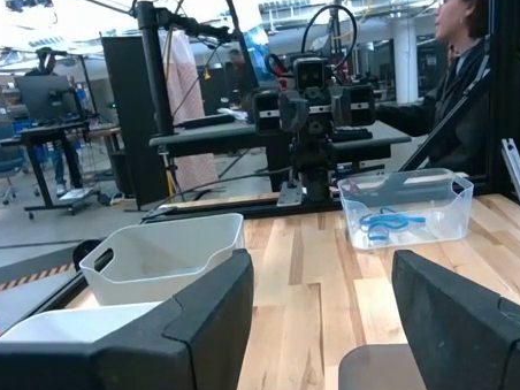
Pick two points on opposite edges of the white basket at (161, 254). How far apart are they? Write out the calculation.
Actual span ≈ 18.0 cm
Edges: (83, 272), (233, 251)
Span in the image = sqrt((233 - 83)^2 + (272 - 251)^2) = 151 px
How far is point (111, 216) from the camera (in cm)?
387.7
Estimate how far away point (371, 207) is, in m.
0.738
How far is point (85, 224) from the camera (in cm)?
373.0
